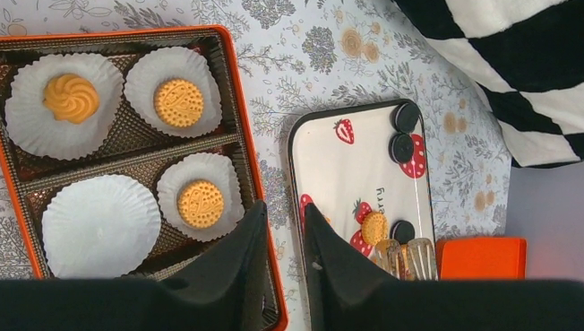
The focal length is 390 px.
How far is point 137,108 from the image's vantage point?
0.36 meters

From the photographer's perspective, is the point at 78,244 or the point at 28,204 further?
the point at 78,244

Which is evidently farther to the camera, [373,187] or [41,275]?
[373,187]

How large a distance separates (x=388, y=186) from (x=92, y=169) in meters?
0.41

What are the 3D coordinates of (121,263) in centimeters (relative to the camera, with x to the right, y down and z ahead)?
(-15.7, 9.0, 35.5)

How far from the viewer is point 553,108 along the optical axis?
58.9 cm

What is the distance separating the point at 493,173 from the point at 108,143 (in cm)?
72.0

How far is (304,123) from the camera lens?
1.596 feet

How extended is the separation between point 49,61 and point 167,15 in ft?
0.41

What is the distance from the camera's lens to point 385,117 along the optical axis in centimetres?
57.5

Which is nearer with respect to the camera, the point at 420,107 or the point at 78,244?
the point at 78,244

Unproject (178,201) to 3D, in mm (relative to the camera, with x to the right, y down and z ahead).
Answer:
(-113, 36, 385)

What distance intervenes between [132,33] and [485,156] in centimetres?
68.1

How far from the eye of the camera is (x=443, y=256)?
0.66 meters

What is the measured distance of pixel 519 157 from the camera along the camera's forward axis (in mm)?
794

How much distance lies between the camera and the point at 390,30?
584 millimetres

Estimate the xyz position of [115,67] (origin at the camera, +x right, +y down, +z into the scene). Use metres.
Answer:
(-0.158, -0.088, 0.341)

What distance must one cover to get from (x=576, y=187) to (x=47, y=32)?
0.93 metres

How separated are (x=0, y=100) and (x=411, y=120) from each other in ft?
1.66

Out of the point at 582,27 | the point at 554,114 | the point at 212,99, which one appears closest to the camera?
the point at 212,99

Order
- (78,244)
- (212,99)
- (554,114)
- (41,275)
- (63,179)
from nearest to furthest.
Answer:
(41,275) → (63,179) → (78,244) → (212,99) → (554,114)

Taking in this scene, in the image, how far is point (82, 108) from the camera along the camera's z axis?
0.33 m

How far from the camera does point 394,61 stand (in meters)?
0.59
